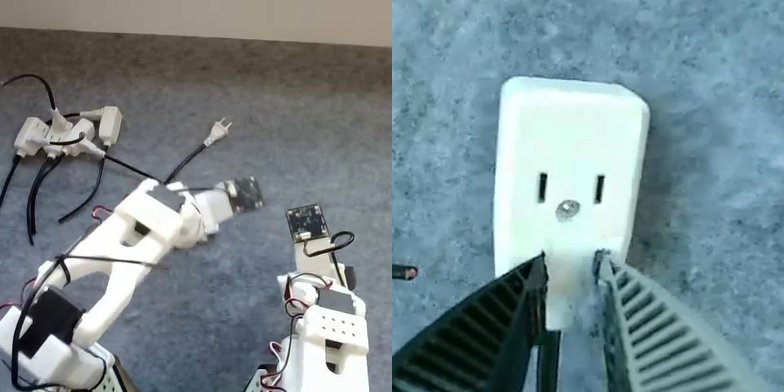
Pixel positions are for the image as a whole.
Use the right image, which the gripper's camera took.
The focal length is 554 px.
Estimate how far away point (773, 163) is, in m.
0.10
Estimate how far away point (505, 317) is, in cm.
10.7
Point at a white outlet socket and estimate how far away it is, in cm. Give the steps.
Location: (571, 179)
Opposite edges: (493, 200), (634, 211)
Apparent size = √((634 − 493)² + (211 − 200)²) = 141 px
Physical size ≈ 2.8 cm
Distance = focal length × physical size ÷ apparent size = 554 × 2.8 ÷ 141 = 11.0 cm
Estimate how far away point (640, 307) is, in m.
0.10
